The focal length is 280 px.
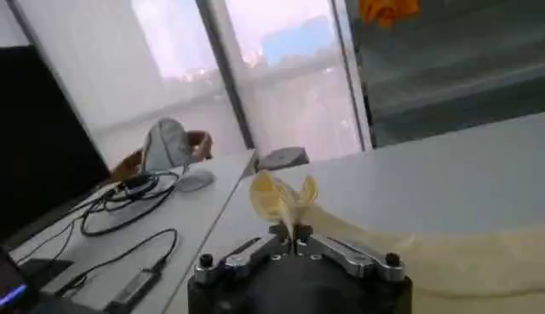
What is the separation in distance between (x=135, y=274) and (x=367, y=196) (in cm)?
38.3

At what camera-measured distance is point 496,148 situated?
1.493 feet

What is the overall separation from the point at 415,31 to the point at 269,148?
3.393ft

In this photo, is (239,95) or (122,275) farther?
(239,95)

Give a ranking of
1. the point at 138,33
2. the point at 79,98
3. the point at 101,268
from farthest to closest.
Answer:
the point at 79,98 > the point at 138,33 > the point at 101,268

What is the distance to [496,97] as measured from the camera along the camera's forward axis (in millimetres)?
1296

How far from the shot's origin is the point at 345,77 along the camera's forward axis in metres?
1.60

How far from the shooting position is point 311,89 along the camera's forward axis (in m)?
1.66

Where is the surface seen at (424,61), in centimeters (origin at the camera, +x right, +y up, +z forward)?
(71.3, 46.5, 131.7)

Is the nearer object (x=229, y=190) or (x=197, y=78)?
(x=229, y=190)

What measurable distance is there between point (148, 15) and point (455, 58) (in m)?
1.69

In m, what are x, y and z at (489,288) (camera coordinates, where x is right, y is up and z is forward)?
(0.192, -0.114, 0.247)

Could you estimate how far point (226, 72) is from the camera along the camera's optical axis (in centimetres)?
172.1

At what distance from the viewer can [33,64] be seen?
0.59 metres

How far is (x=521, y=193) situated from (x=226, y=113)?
5.448 ft

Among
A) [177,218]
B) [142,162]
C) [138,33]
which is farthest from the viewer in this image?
[138,33]

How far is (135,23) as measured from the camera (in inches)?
67.55

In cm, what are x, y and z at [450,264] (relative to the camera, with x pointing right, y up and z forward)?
(18.0, -10.5, 28.3)

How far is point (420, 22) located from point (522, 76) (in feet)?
1.61

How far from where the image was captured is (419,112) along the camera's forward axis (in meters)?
1.38

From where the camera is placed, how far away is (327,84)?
1.63 m

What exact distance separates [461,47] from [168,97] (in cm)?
167.6

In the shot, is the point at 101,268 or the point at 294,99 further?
the point at 294,99
